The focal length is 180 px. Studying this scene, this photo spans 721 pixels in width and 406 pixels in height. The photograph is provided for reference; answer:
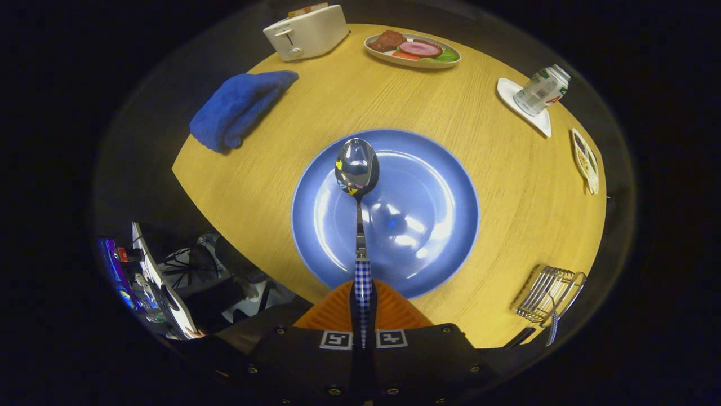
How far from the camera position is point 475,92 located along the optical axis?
220 mm

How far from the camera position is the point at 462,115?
0.22m

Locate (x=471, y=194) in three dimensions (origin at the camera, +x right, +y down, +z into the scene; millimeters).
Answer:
(120, -20, 182)

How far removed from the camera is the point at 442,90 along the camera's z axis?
226 mm

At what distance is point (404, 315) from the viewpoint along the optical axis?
87mm

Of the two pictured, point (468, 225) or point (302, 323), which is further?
point (468, 225)

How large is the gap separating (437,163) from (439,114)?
0.11 meters

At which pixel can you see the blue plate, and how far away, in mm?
(427, 170), 204 mm

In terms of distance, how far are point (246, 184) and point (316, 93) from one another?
0.677 ft

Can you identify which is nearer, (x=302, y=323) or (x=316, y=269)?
(x=302, y=323)

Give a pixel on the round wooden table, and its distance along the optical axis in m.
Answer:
[270, 181], 0.234 m

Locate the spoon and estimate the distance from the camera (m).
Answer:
(358, 191), 0.168 m

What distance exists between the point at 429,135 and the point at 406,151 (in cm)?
5.6

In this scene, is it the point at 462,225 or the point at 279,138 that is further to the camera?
the point at 279,138

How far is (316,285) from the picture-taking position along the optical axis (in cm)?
21.6

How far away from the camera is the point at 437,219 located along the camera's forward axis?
20.1cm

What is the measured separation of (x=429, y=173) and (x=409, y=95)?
15.9 cm

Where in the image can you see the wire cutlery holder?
(548, 294)

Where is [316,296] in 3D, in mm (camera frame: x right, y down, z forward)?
(-63, 131, 214)

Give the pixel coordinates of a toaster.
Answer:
[306,31]

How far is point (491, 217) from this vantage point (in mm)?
201

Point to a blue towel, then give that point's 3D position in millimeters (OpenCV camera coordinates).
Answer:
[240,107], at (-185, -177, 185)

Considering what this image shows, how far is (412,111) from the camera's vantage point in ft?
0.74
